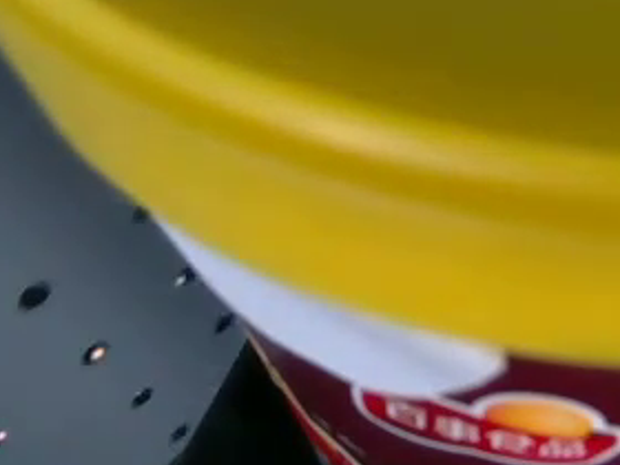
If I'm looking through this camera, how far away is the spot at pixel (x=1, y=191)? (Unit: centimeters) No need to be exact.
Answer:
12
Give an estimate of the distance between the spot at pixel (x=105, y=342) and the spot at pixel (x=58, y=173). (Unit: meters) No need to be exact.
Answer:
0.05
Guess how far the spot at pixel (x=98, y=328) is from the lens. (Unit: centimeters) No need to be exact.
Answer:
16
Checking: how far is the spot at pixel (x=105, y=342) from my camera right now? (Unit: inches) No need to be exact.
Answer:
6
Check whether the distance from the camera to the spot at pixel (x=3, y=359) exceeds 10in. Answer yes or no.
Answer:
No.
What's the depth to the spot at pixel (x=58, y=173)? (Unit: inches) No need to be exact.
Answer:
5
